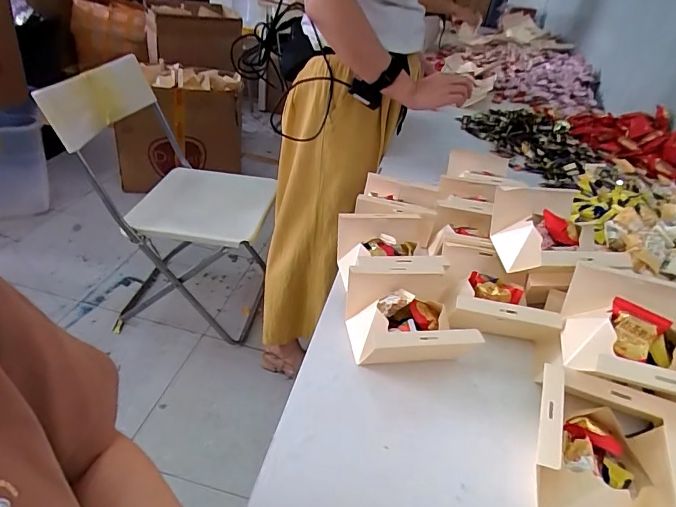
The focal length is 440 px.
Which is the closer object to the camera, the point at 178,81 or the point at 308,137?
the point at 308,137

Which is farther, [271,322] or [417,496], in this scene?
[271,322]

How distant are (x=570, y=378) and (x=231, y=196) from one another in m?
1.155

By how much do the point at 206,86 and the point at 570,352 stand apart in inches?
68.45

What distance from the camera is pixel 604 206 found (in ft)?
2.797

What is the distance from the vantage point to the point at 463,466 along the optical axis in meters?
0.434

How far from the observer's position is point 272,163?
243.5 centimetres

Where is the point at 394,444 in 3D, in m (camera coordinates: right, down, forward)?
(0.057, 0.191, 0.446)

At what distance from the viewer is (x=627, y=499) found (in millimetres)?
375

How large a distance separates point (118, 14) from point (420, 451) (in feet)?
9.157

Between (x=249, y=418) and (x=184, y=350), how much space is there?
13.05 inches

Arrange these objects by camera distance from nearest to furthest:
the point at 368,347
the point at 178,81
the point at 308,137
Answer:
1. the point at 368,347
2. the point at 308,137
3. the point at 178,81

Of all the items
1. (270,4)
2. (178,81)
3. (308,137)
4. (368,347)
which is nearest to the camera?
(368,347)

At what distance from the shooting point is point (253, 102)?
277.4 centimetres

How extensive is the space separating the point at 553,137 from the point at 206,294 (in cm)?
121.2

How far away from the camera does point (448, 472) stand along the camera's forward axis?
427mm

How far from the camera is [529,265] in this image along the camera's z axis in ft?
1.846

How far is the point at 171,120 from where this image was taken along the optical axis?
5.792ft

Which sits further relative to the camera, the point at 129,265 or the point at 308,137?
the point at 129,265

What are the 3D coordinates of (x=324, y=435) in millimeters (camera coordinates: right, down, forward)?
(-13, 182, 445)

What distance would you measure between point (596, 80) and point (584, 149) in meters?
0.893

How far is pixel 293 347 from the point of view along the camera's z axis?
1.311 m

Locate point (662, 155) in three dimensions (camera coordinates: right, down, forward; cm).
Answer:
(79.5, -24.0, 108.7)
